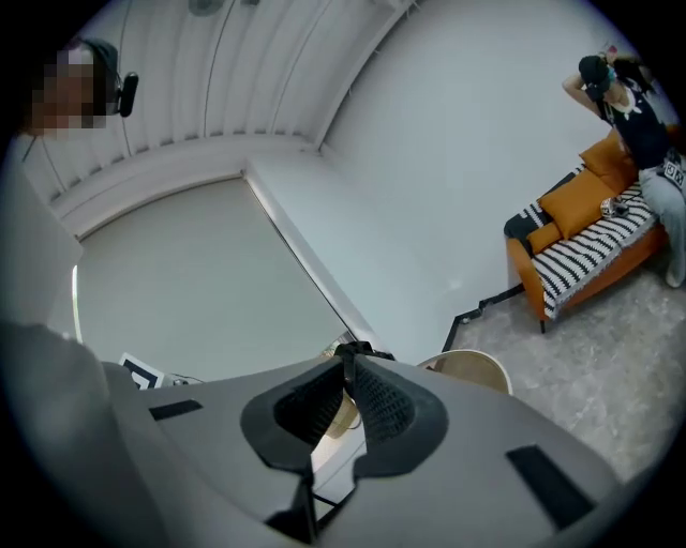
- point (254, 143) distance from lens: 129 cm
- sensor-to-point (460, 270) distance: 147 cm
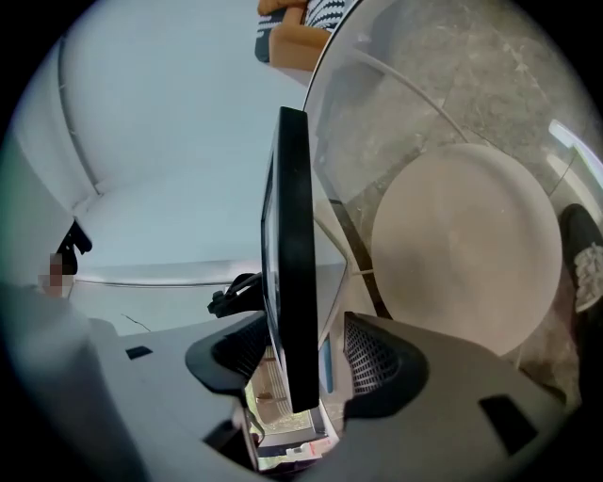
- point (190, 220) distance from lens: 70 cm
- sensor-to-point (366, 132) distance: 66 cm
